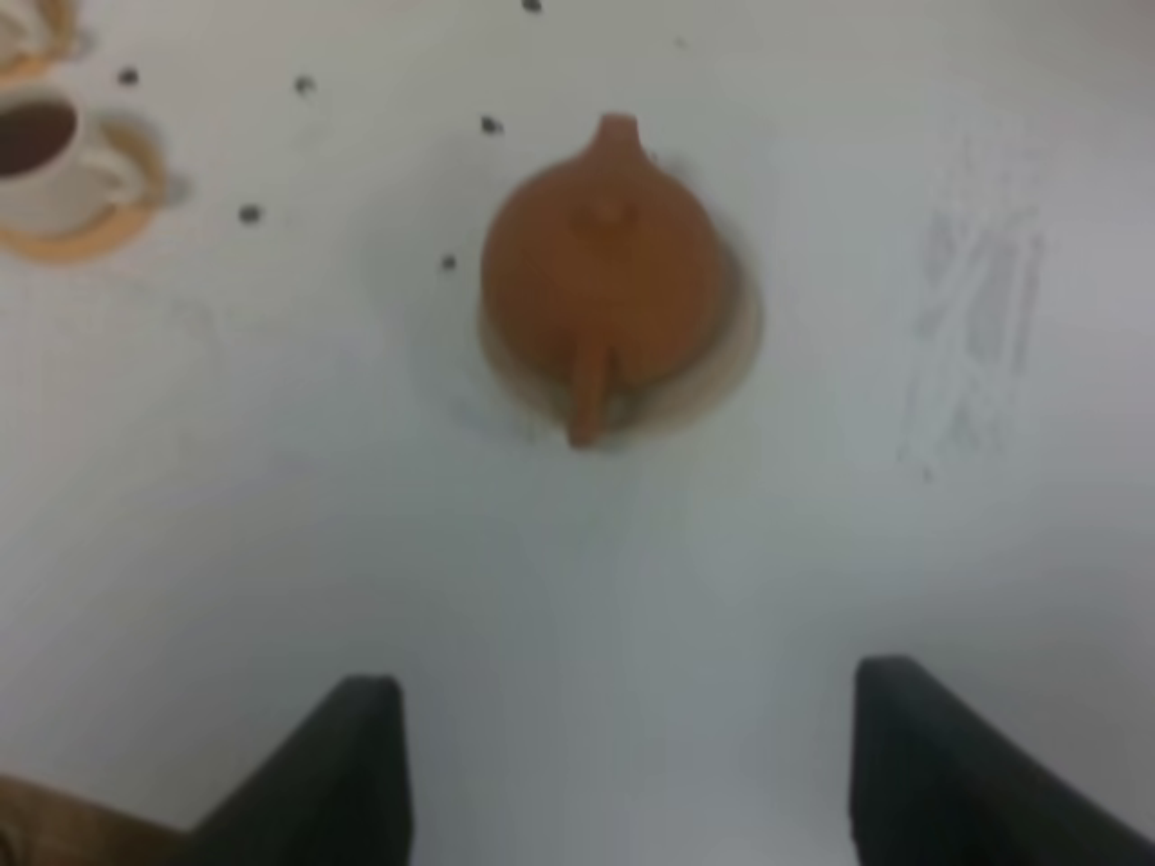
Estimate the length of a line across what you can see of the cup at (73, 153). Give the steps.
Actual span ≈ 5.1 cm
Edges: (73, 100), (73, 231)
Apparent span = 231 − 100 = 131 px
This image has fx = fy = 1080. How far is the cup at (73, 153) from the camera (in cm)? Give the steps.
Depth = focal length × actual span ÷ apparent span = 1080 × 5.1 ÷ 131 = 42.0 cm
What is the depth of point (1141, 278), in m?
0.43
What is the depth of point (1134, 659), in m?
0.37
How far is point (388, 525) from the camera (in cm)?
39.7
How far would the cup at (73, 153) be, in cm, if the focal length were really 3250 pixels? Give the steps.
Depth = focal length × actual span ÷ apparent span = 3250 × 5.1 ÷ 131 = 126.5 cm
